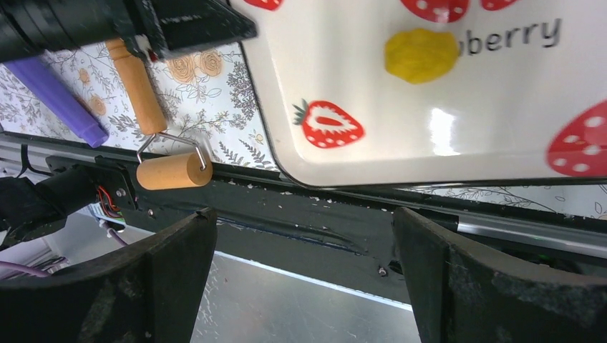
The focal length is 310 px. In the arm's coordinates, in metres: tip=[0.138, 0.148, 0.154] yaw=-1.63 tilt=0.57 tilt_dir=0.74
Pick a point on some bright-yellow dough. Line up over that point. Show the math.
Bright-yellow dough: at (420, 50)
Spot straight below the gripper: (377, 122)
Offset right in the picture ≈ 0.028 m
Offset up in the picture ≈ 0.060 m
Picture right, in the arm's axes = (cos(yaw), sin(yaw)) = (cos(-1.63), sin(-1.63)) = (-0.059, -0.998)
Picture up, in the arm's axes = (-sin(yaw), cos(yaw)) = (0.998, -0.059)
Move = offset right × picture right + offset up × picture up = 0.028 × (-0.059, -0.998) + 0.060 × (0.998, -0.059) = (0.058, -0.031) m
Target = tip + move = (0.138, 0.148) + (0.058, -0.031) = (0.196, 0.117) m
Length of the move = √(0.058² + (-0.031)²) = 0.066 m
Lined up to begin with (within 0.02 m)? 0.066 ≥ 0.02, so no
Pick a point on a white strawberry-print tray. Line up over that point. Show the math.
White strawberry-print tray: at (504, 121)
Spot straight below the gripper: (377, 122)
Offset right in the picture ≈ 0.094 m
Offset up in the picture ≈ 0.012 m
Picture right, in the arm's axes = (cos(yaw), sin(yaw)) = (cos(-1.63), sin(-1.63)) = (-0.059, -0.998)
Picture up, in the arm's axes = (-sin(yaw), cos(yaw)) = (0.998, -0.059)
Move = offset right × picture right + offset up × picture up = 0.094 × (-0.059, -0.998) + 0.012 × (0.998, -0.059) = (0.006, -0.095) m
Target = tip + move = (0.138, 0.148) + (0.006, -0.095) = (0.144, 0.053) m
Length of the move = √(0.006² + (-0.095)²) = 0.095 m
Lined up to begin with (within 0.02 m)? 0.095 ≥ 0.02, so no
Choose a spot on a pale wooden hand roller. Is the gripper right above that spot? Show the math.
Pale wooden hand roller: at (182, 171)
Spot straight below the gripper: (377, 122)
Offset right in the picture ≈ -0.206 m
Offset up in the picture ≈ -0.072 m
Picture right, in the arm's axes = (cos(yaw), sin(yaw)) = (cos(-1.63), sin(-1.63)) = (-0.059, -0.998)
Picture up, in the arm's axes = (-sin(yaw), cos(yaw)) = (0.998, -0.059)
Move = offset right × picture right + offset up × picture up = -0.206 × (-0.059, -0.998) + (-0.072) × (0.998, -0.059) = (-0.060, 0.210) m
Target = tip + move = (0.138, 0.148) + (-0.060, 0.210) = (0.078, 0.358) m
Length of the move = √((-0.060)² + 0.210²) = 0.218 m
Lined up (within 0.02 m)? 0.218 ≥ 0.02, so no
